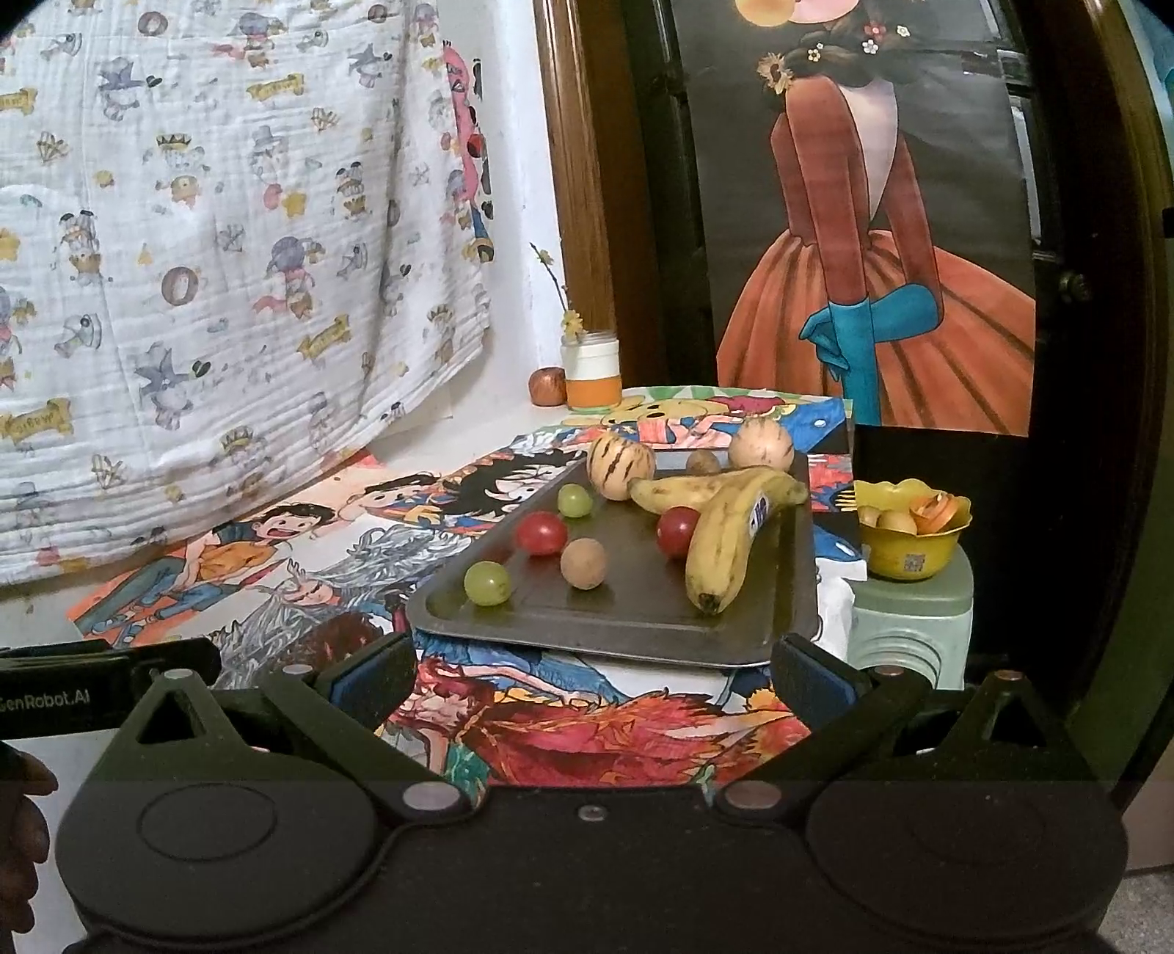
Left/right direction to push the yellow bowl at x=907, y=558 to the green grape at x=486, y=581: left.
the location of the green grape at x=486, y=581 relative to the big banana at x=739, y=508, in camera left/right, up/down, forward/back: 133 millimeters left, 39 millimeters down and 4 millimeters forward
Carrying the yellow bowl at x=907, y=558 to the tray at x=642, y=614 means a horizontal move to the left in the frame.
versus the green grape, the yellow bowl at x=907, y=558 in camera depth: farther
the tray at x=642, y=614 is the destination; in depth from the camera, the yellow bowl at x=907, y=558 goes closer
